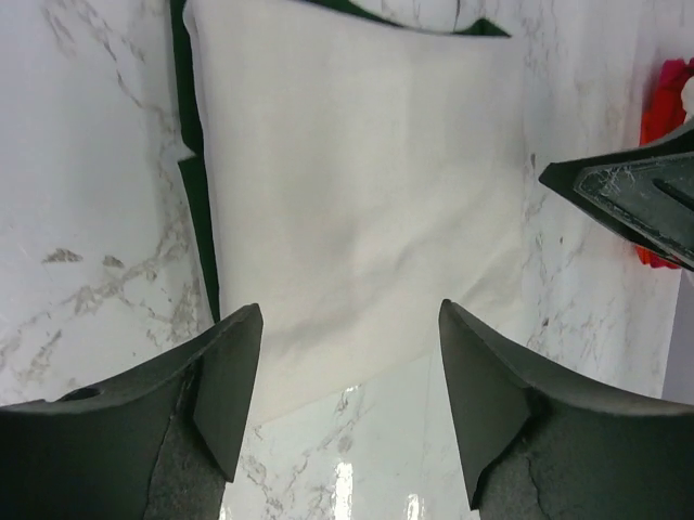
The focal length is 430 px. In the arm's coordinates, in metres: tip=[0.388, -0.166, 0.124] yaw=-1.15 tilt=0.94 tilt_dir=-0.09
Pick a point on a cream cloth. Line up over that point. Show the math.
Cream cloth: pixel (364, 140)
Where the gripper would land: (262, 286)
Offset right in the image ≈ 0.061 m
Offset up in the image ≈ 0.078 m
Image right, in the arm's axes = (cos(yaw), sin(yaw)) = (cos(-1.15), sin(-1.15)) = (0.408, -0.913)
Image up, in the arm's axes = (-sin(yaw), cos(yaw)) = (0.913, 0.408)
Move = offset right · image right + offset up · image up = 0.061 · (0.408, -0.913) + 0.078 · (0.913, 0.408) = (0.096, -0.024) m
Target = tip + move = (0.388, -0.166) + (0.096, -0.024) = (0.484, -0.190) m
Length of the move = √(0.096² + (-0.024)²) = 0.099 m
Lined up already (within 0.02 m)? 0.099 ≥ 0.02, so no
